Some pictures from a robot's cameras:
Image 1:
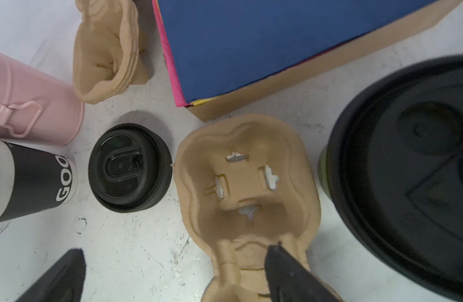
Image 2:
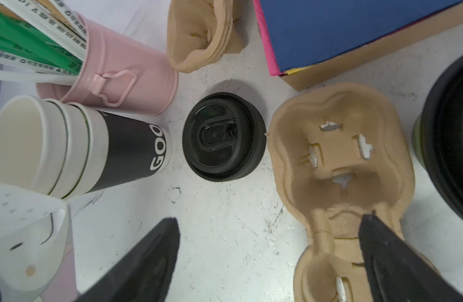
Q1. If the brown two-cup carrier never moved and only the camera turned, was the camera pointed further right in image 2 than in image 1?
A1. no

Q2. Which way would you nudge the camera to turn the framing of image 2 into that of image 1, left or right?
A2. right

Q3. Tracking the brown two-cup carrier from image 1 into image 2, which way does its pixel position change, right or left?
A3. right

